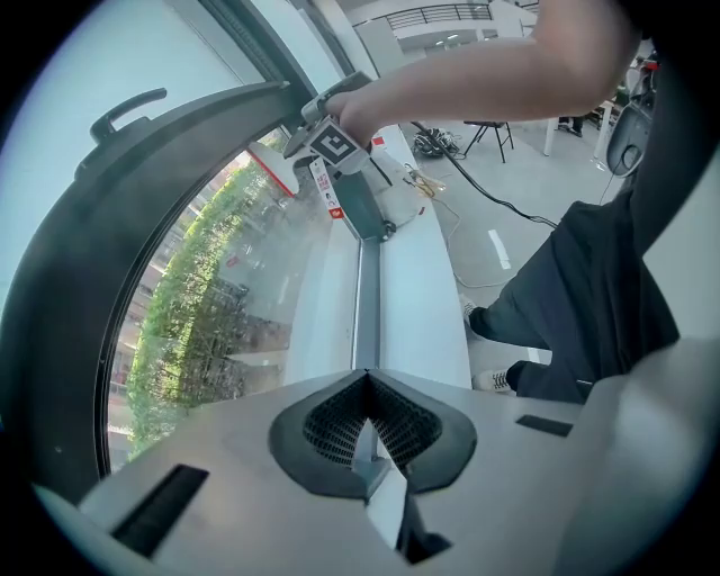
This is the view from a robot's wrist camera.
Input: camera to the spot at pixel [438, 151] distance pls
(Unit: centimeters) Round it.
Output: Depth: 152 centimeters.
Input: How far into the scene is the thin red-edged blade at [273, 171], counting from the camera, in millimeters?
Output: Depth: 297 millimeters.
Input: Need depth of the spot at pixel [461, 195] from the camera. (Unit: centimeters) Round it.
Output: Roughly 125 centimeters.
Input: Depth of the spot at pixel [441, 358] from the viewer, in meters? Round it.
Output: It's about 0.48 meters away.
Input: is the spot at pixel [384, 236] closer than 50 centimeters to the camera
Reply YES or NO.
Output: NO.
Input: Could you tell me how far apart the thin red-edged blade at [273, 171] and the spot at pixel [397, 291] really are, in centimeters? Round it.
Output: It comes to 55 centimeters.
